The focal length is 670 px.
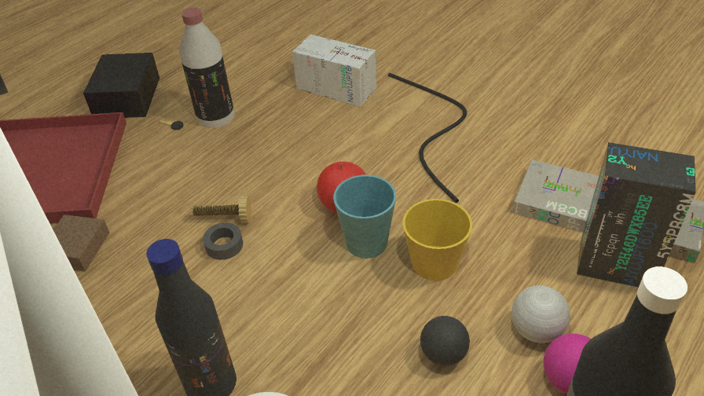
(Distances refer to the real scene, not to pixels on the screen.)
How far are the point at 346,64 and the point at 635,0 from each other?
0.666 metres

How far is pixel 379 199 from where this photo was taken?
2.981ft

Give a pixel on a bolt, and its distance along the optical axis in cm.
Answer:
(226, 210), 95.7 cm

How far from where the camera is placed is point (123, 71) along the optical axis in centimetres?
116.8

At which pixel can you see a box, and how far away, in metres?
(635, 212), 0.774 metres

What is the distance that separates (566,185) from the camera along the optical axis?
96.0 cm

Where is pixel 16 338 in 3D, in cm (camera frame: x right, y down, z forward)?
(-11.7, 4.9, 23.4)

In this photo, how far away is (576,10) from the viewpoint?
4.440 feet

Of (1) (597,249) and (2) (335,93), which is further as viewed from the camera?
(2) (335,93)

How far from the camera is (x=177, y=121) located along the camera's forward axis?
3.756 feet

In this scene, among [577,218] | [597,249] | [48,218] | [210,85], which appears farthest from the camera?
[210,85]

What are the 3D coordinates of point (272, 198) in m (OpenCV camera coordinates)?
(-0.119, 0.001, 1.003)

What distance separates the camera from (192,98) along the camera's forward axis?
110.4 cm

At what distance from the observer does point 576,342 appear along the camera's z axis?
72.4 cm

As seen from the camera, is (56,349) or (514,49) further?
(514,49)

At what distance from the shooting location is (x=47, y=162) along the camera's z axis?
3.555ft

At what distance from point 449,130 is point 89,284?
1.929 feet

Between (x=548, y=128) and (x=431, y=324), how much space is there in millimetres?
471

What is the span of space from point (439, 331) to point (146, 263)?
41.8cm
